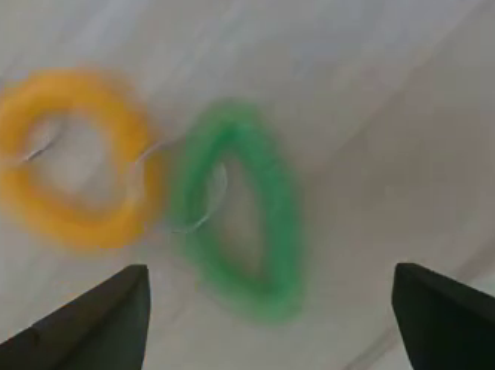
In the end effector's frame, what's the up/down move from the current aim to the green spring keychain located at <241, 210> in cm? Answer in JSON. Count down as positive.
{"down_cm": -0.7}

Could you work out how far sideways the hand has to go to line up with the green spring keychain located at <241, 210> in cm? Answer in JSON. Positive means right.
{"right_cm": -0.5}

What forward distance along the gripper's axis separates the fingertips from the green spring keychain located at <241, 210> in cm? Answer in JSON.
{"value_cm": 2.6}

